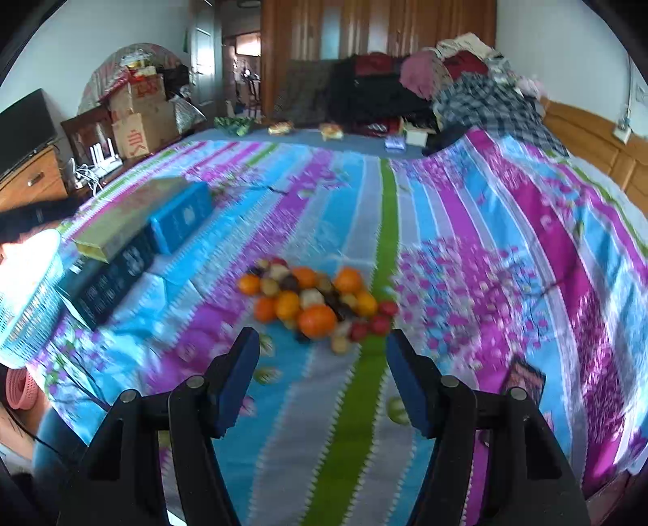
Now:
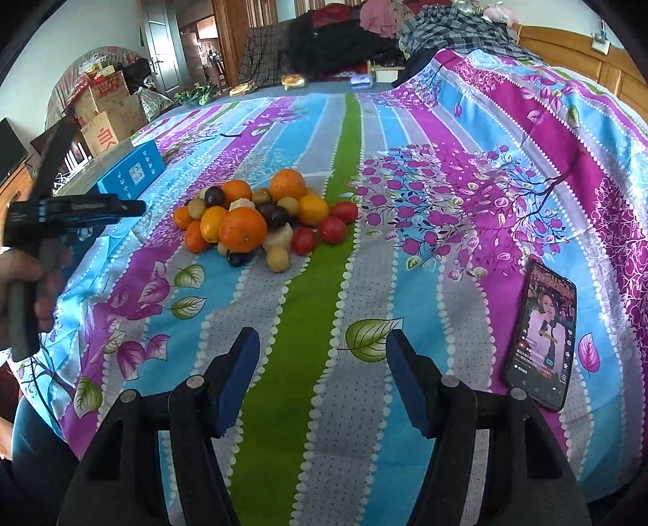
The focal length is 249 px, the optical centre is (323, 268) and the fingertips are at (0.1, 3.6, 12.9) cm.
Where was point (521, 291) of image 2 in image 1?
[503, 381]
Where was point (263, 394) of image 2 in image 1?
[335, 444]
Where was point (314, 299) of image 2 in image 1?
[366, 380]
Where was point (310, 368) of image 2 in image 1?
[363, 426]
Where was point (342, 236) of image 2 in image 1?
[385, 330]
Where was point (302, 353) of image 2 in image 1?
[358, 416]
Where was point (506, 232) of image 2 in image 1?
[501, 334]
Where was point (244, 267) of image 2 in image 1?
[309, 345]
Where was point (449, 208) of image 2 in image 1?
[463, 311]
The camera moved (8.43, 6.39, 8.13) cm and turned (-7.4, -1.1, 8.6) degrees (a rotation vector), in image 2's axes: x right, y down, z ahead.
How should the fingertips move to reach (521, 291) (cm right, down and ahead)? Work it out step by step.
In image 1: (503, 381)
Lens distortion: too large to triangulate
Depth by eye ≈ 19.3 cm
Right of the camera ≈ 20.1 cm
Down from the camera ≈ 2.4 cm
Offset = (right, down, depth) - fingertips = (20.1, 2.4, 19.3) - (0.1, 3.6, 12.9) = (20.0, -1.2, 6.4) cm
Is that point where the fingertips would close? no
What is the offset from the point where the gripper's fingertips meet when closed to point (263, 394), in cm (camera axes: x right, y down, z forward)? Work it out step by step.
In image 1: (335, 444)
Lens distortion: too large to triangulate
Depth by eye ≈ 16.0 cm
Right of the camera ≈ -4.3 cm
Down from the camera ≈ 9.1 cm
Offset = (right, down, depth) - fingertips = (-4.3, 9.1, 16.0) - (0.1, 3.6, 12.9) = (-4.4, 5.5, 3.1) cm
Is that point where the fingertips would close? no
